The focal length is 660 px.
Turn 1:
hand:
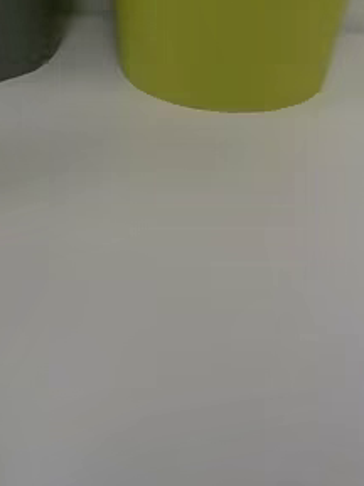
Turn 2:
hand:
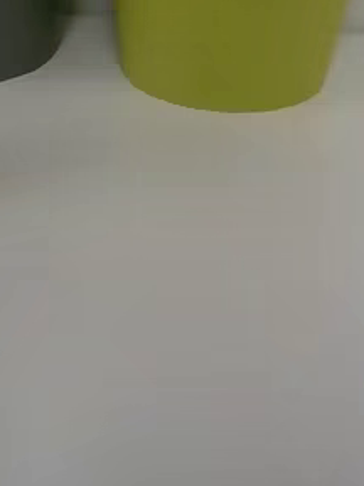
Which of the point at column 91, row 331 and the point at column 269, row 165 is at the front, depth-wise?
the point at column 91, row 331
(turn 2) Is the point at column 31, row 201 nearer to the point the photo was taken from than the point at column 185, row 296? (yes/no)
no
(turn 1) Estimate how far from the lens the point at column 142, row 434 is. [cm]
roughly 24.8 cm
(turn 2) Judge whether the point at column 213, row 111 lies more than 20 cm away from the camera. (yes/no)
yes
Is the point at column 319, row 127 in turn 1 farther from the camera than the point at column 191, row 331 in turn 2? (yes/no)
yes
